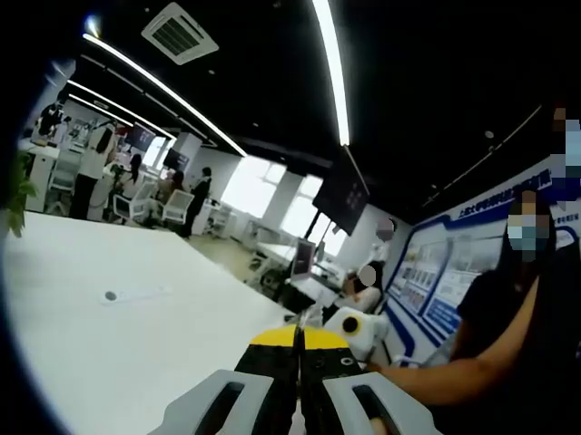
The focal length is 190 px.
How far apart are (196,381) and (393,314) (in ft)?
10.631

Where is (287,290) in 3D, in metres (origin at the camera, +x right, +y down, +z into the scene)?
(-0.073, 0.306, 1.042)

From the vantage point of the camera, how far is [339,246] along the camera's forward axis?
446.9cm

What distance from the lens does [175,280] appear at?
2.055 ft

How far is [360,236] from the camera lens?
4446mm

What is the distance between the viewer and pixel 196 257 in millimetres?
955

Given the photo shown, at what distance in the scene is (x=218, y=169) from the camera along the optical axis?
5.240 meters

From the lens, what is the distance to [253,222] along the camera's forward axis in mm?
4865

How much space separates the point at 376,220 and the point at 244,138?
394.4cm

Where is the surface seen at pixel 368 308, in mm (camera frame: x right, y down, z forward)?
(654, 706, 1686)

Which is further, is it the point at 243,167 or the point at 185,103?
the point at 243,167

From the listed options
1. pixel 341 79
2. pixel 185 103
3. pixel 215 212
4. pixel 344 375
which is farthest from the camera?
pixel 215 212

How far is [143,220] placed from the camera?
2332 mm

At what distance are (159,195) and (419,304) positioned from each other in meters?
4.589

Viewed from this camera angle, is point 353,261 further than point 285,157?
No

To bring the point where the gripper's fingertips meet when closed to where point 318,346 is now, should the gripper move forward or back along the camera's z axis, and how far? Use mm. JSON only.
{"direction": "back", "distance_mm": 45}

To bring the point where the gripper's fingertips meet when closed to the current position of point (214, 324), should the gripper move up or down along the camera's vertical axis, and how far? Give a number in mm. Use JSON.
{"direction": "down", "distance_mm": 234}

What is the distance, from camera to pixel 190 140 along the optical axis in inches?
186.03

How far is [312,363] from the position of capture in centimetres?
6.6

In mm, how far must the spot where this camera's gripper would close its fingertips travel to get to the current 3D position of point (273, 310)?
775

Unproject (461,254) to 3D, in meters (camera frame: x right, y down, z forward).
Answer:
(1.893, 0.219, 1.663)

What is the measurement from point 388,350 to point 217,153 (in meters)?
6.578

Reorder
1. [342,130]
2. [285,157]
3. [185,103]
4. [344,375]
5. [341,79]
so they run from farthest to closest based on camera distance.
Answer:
[285,157] → [185,103] → [342,130] → [341,79] → [344,375]

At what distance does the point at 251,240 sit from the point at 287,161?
7.623 feet

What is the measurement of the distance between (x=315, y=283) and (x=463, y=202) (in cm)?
251.8

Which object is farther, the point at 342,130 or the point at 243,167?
the point at 243,167

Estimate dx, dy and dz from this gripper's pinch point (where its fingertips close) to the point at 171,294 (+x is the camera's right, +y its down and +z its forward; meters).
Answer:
(-0.442, 0.151, 0.407)
